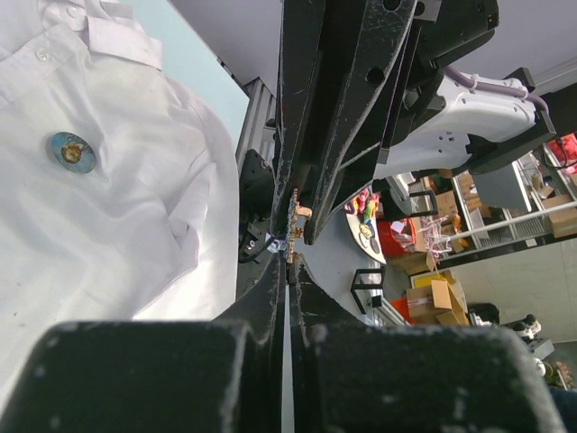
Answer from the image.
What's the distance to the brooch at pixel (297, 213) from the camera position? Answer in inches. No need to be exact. 6 inches.
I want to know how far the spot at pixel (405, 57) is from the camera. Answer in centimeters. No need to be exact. 20 centimeters.
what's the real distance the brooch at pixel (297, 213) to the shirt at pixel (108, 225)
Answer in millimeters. 265 millimeters.
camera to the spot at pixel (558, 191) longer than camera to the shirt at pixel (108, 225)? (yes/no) Yes.
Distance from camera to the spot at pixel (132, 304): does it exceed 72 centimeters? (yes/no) No.
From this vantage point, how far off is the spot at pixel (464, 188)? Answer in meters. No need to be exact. 4.52 meters.
